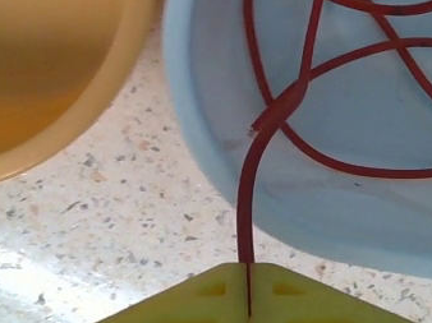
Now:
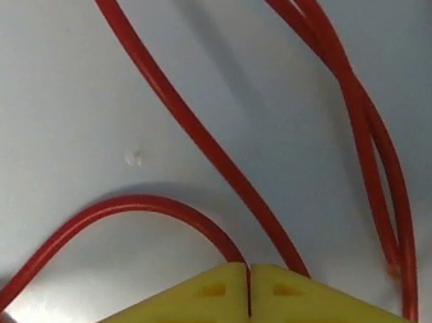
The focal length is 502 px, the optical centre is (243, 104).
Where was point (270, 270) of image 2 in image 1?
on the gripper
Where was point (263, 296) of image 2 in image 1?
on the gripper
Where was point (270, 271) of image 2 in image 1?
on the gripper
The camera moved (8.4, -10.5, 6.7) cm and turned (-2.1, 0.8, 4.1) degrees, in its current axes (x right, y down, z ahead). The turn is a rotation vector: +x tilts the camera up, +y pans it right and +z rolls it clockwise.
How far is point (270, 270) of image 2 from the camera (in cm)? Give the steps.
Same point in image 1: it moves with the camera, so can't triangulate
Estimated depth ≈ 8.7 cm
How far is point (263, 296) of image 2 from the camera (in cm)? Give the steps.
Same point in image 1: it moves with the camera, so can't triangulate
Estimated depth ≈ 7.6 cm
